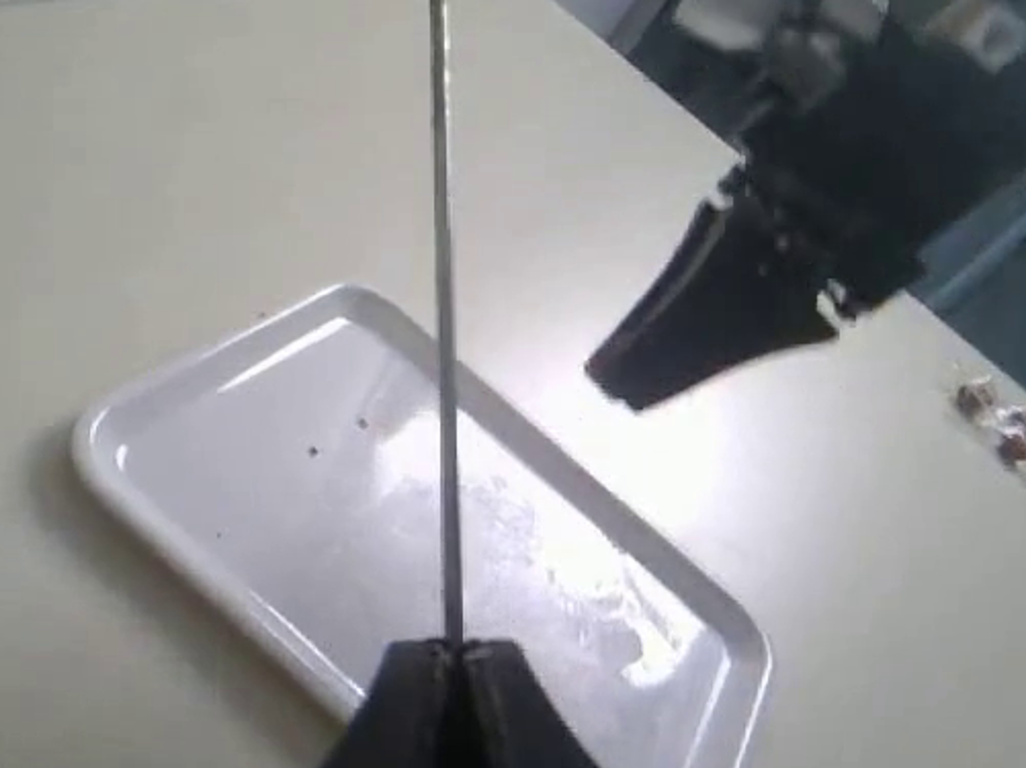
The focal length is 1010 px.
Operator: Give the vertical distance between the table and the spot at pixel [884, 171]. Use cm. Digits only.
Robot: 19.9
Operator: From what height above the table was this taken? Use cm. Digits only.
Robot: 25.9
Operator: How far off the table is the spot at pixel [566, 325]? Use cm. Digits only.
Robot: 0.0
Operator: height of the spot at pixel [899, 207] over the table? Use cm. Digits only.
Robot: 19.4
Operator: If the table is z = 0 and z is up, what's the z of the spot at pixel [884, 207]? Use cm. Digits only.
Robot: 19.2
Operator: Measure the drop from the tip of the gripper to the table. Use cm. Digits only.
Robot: 16.8
